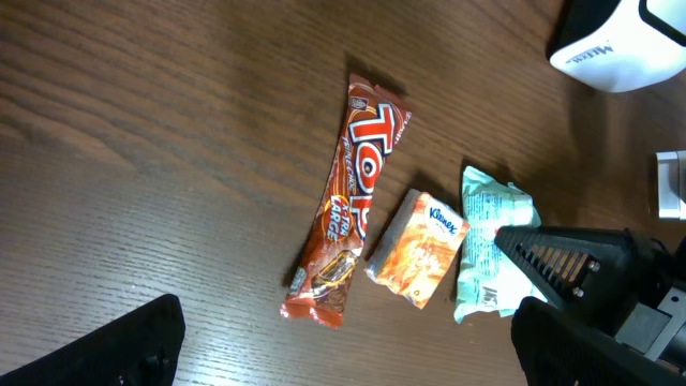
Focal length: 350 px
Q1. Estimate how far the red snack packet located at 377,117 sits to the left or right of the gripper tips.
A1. That's 2.1 cm to the right.

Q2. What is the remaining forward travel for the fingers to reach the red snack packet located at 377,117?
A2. 15.4 cm or so.

